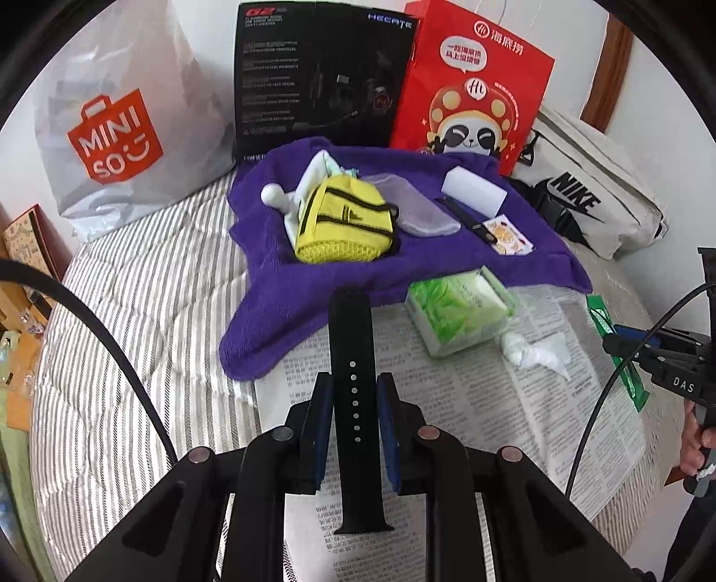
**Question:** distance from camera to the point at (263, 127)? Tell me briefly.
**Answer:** Approximately 0.269 m.

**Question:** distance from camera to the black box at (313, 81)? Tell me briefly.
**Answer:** Approximately 0.235 m.

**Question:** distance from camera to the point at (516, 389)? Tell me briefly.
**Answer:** Approximately 0.180 m.

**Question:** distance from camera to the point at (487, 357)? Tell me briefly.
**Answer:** Approximately 0.194 m.

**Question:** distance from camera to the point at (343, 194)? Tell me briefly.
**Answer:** Approximately 0.220 m.

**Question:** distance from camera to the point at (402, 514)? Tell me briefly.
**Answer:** Approximately 0.124 m.

